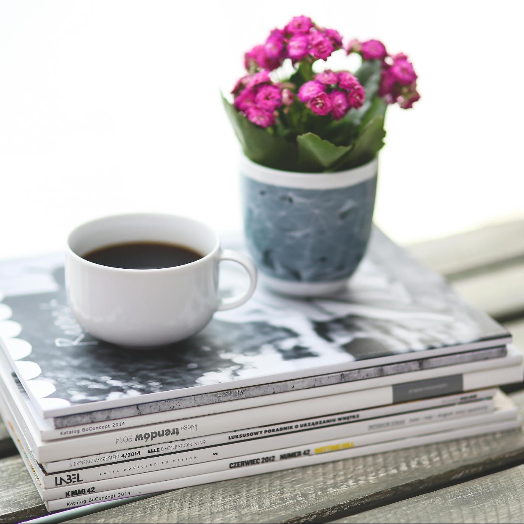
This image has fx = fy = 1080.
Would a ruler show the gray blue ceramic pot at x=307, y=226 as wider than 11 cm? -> No.
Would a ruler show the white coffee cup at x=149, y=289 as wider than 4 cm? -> Yes.
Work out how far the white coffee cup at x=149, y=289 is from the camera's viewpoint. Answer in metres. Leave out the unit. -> 0.652
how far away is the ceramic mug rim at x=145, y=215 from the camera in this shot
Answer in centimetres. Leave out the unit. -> 72.1
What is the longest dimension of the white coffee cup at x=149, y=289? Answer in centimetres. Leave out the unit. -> 11.8
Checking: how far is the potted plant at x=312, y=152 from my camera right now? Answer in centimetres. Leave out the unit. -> 71.1
